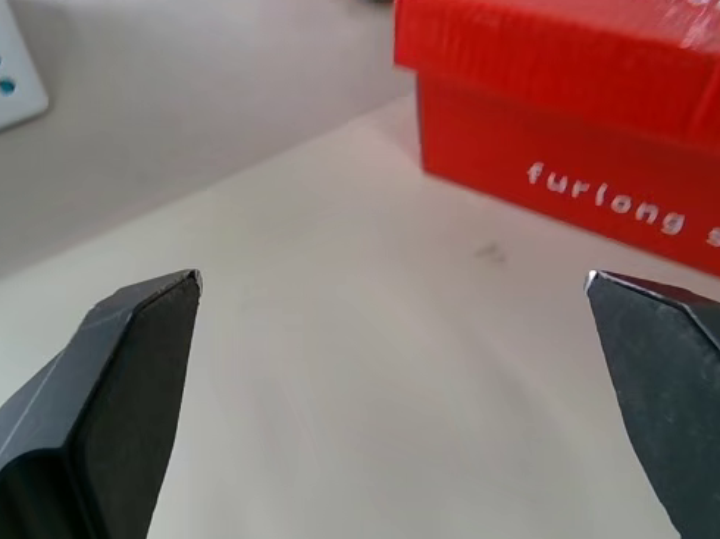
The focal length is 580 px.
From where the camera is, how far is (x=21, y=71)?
29.3 centimetres

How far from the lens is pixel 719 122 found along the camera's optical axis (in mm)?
156

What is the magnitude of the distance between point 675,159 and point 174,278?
0.15 meters

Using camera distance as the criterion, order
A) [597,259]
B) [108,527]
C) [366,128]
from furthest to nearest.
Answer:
[366,128]
[597,259]
[108,527]

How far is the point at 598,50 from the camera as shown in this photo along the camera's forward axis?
6.46 inches

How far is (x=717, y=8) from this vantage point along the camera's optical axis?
0.17 m

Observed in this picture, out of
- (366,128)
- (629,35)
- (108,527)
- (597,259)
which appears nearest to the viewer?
(108,527)

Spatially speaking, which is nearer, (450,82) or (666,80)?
(666,80)

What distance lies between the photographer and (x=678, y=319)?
7.8cm

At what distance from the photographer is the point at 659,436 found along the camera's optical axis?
0.270 ft

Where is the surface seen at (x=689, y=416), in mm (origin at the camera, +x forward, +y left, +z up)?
(75, -43, -19)

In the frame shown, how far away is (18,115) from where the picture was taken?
0.30m

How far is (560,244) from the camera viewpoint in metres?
0.21

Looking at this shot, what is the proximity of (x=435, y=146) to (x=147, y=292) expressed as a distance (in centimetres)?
16.4

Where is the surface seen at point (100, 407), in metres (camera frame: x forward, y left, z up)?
(0.064, 0.029, -0.015)

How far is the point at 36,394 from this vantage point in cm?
6.4

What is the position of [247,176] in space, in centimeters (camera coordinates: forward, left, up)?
(25.1, 4.9, 4.1)

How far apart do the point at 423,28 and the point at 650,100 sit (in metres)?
0.07

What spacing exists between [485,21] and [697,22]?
5.9cm

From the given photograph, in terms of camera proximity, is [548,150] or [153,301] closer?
[153,301]

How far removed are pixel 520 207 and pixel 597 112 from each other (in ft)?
0.18

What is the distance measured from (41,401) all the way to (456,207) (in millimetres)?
182

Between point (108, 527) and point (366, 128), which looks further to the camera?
point (366, 128)
